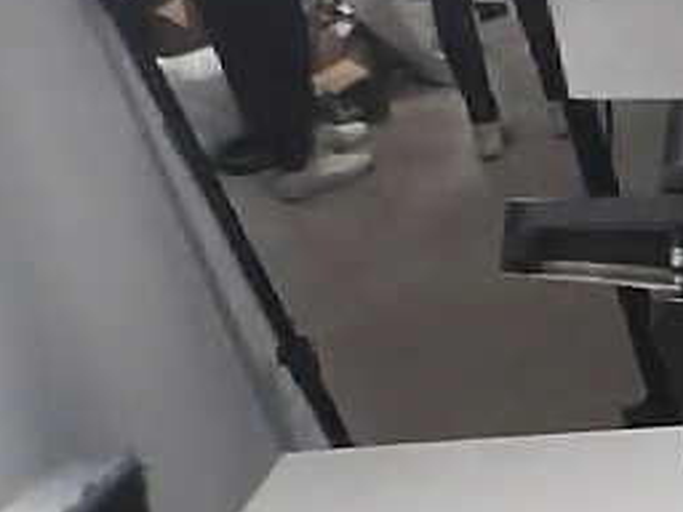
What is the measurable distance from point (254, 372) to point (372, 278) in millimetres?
1867

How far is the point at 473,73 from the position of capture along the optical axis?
321.0cm

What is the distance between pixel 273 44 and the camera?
3304mm

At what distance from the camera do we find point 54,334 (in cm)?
104.9

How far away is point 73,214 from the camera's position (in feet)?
3.502

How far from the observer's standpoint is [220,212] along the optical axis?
1.222 metres

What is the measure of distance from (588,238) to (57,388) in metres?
0.795

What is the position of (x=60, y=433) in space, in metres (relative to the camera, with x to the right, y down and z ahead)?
(-0.214, 0.137, 1.050)

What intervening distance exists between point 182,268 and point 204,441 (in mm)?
152

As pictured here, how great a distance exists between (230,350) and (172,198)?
0.505ft

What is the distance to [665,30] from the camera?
0.243 metres

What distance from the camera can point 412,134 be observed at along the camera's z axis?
386.2cm

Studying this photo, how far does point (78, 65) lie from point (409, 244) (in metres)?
2.189

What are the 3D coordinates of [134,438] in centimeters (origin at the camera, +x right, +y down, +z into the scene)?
(-16.7, 14.9, 110.5)

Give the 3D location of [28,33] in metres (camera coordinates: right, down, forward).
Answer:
(-0.236, -0.170, 1.042)

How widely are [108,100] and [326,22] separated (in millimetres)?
2334

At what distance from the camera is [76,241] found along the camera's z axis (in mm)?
1069

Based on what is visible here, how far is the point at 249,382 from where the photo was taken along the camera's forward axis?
1237mm
